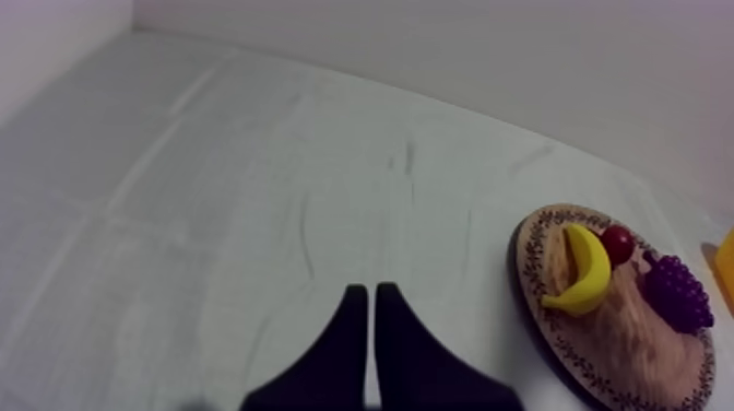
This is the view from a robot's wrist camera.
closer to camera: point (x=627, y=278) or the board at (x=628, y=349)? the board at (x=628, y=349)
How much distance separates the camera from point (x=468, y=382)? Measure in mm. 67 millimeters
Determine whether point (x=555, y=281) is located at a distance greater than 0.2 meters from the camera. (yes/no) yes
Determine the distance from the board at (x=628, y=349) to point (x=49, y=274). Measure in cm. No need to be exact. 54 centimeters
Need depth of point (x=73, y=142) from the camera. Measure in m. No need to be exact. 0.38 meters
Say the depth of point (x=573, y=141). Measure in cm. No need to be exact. 69 centimeters
